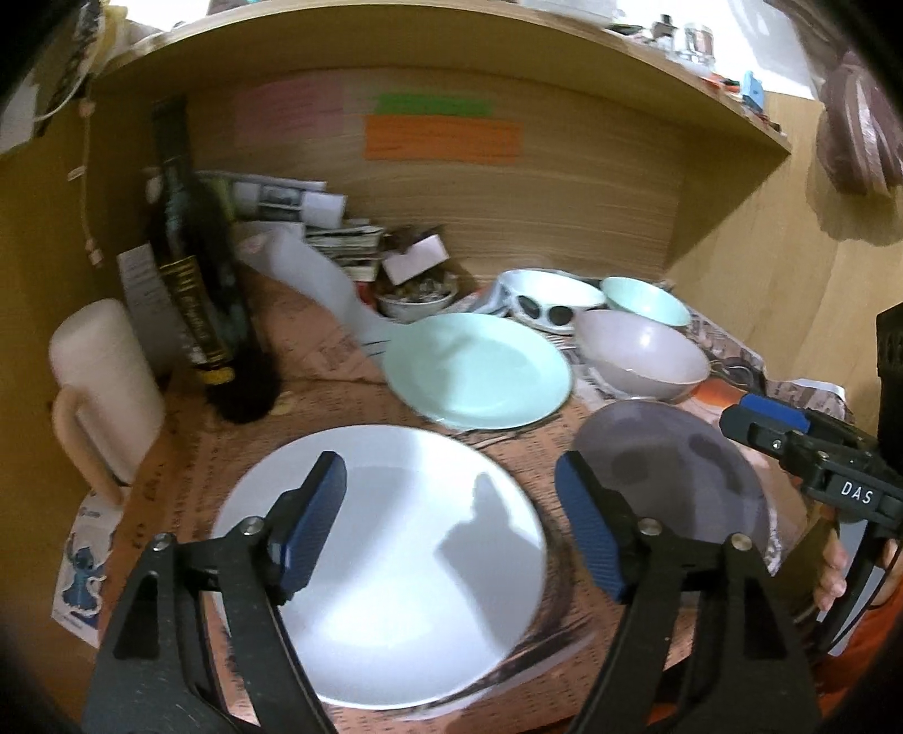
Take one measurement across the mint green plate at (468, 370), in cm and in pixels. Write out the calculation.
Physical size: about 18.3 cm
Edges: (384, 371), (570, 371)
Size in pixels = 570 - 384 = 186 px
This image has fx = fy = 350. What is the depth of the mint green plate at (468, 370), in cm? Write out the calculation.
Distance = focal length * physical size / size in pixels = 350 * 18.3 / 186 = 34.4 cm
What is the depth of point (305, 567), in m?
0.069
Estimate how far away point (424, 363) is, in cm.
35.4
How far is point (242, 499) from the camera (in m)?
0.182
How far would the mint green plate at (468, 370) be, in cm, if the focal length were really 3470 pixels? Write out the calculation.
Distance = focal length * physical size / size in pixels = 3470 * 18.3 / 186 = 341.4 cm
